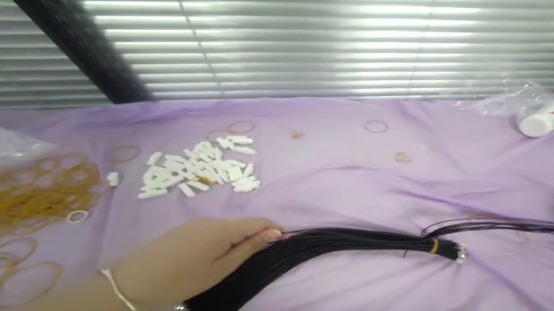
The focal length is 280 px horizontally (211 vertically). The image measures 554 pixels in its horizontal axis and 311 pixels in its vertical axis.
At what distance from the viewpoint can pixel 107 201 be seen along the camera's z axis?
429 mm

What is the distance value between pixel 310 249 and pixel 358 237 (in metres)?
0.057

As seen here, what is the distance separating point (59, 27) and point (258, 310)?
0.556 meters

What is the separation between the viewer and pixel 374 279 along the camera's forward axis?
0.875ft

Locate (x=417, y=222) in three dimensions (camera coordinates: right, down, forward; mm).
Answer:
(174, 110, 308)

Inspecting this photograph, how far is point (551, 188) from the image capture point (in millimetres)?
312

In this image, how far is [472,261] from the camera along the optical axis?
0.255 metres

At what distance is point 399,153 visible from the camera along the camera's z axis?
42.0 cm

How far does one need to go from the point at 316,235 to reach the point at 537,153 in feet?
1.359

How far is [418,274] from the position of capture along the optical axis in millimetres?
260

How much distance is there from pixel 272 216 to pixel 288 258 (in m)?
0.082

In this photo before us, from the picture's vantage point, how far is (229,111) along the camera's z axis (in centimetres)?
56.4

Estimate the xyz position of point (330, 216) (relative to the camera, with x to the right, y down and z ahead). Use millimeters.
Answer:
(68, 103, 344)

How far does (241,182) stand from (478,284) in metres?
0.342

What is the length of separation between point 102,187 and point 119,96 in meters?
0.253

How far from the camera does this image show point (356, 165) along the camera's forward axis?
1.354 feet

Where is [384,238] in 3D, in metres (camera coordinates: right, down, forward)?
(0.110, 0.115, 0.262)

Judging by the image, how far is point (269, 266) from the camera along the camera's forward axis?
296mm
